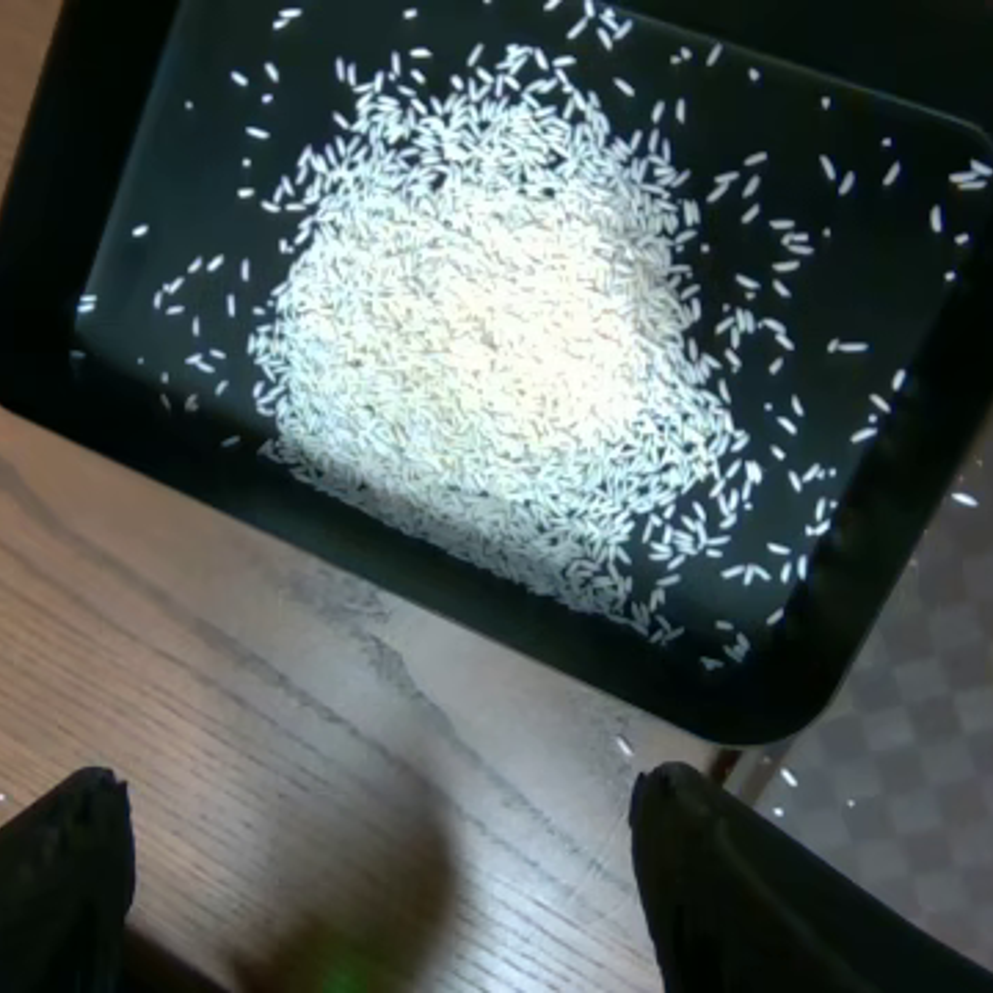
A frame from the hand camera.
gripper move toward the black tray at (933, 86) (millimeters): right by 147 / up by 67 / forward by 186
